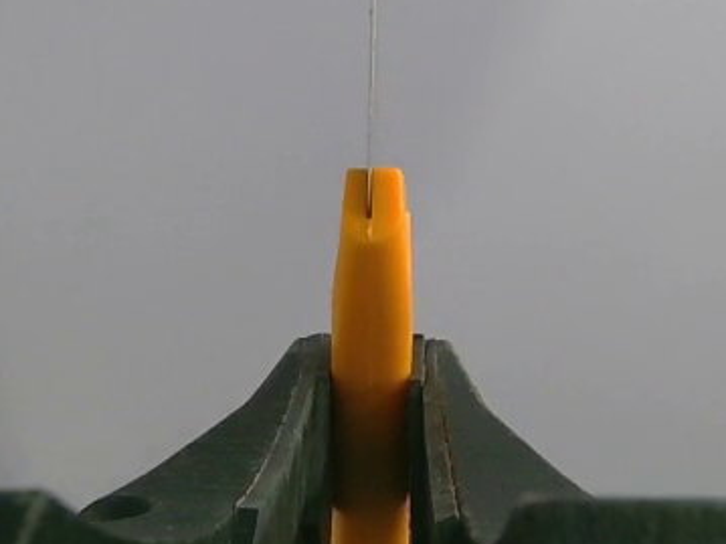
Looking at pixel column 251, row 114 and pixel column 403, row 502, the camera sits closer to pixel column 403, row 502.
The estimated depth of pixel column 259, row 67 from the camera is 28 inches.
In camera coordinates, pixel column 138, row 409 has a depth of 28 inches.
